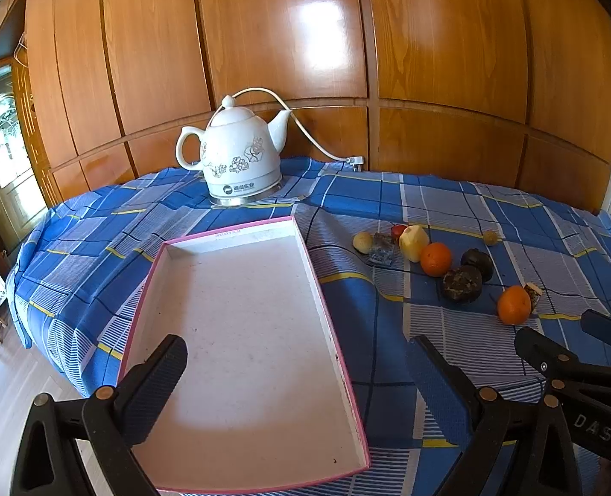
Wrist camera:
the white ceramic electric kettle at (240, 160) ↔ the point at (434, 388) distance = 42.5 cm
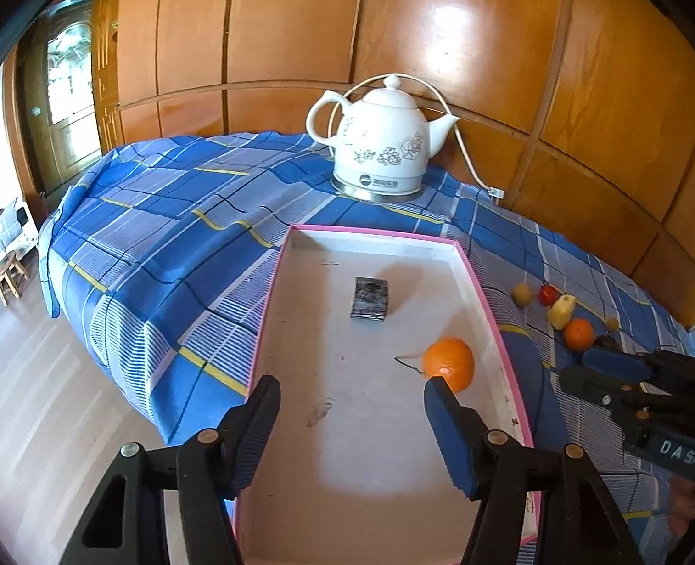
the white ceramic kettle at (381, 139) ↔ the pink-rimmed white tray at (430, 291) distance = 22.8 cm
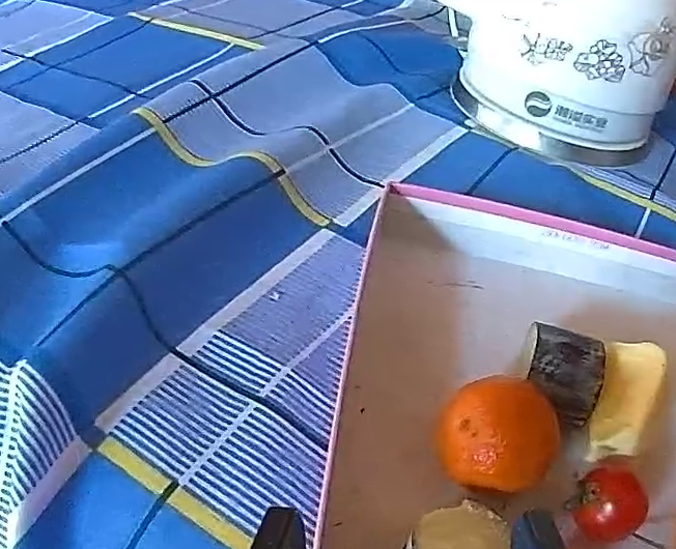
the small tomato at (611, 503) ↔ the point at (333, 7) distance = 53.5 cm
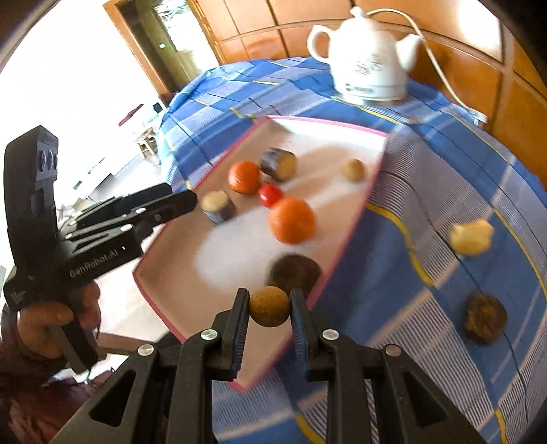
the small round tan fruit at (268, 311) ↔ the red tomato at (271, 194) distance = 13.3 cm
